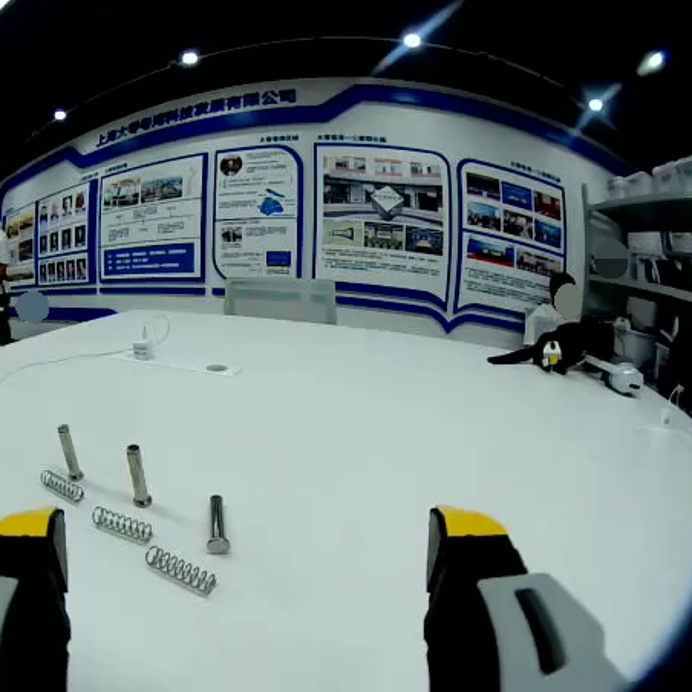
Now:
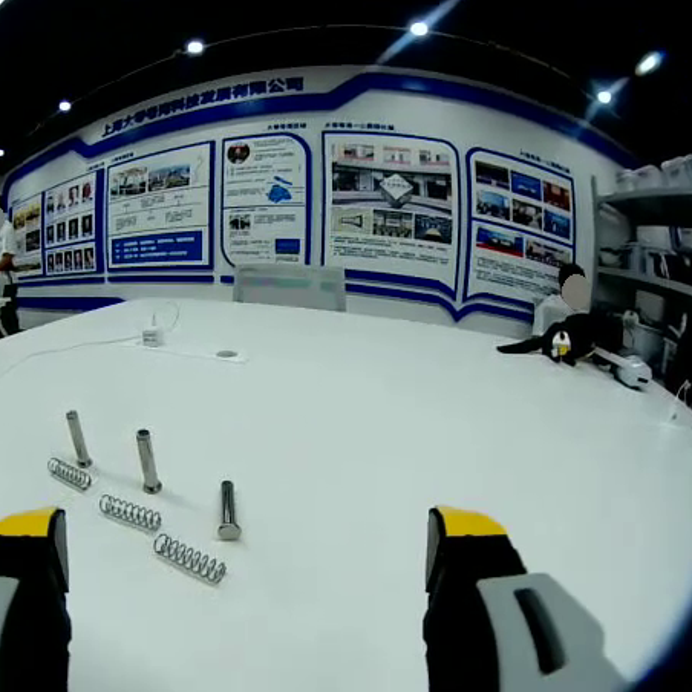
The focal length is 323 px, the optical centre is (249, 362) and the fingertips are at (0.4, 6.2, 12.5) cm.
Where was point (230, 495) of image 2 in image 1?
[220, 510]
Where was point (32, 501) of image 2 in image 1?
[30, 504]
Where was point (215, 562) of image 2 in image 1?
[205, 574]
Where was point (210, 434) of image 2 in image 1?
[200, 447]
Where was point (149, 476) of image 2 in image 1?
[139, 491]
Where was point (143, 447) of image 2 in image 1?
[133, 462]
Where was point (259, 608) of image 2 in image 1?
[250, 618]
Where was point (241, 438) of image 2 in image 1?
[230, 451]
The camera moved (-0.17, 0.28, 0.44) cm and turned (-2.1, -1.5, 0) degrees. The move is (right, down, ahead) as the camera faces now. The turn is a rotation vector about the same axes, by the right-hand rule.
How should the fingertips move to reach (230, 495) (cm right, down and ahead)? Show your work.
In image 1: (220, 510)
Lens distortion: small
With the camera's turn undone = (220, 510) rotated by (2.1, 1.5, 0) degrees = (229, 496)
Disparity in x = 229 - 230 = -1 px, too small to triangulate
Depth by eye ~ 24.1 cm
Right of the camera ~ -1.5 cm
Down from the camera ~ 10.6 cm
From the fingertips = (right, down, depth) - fingertips = (-1.5, 10.6, 24.1) - (0.4, 6.2, 12.5) = (-1.9, 4.4, 11.6) cm
Between the fingers? no
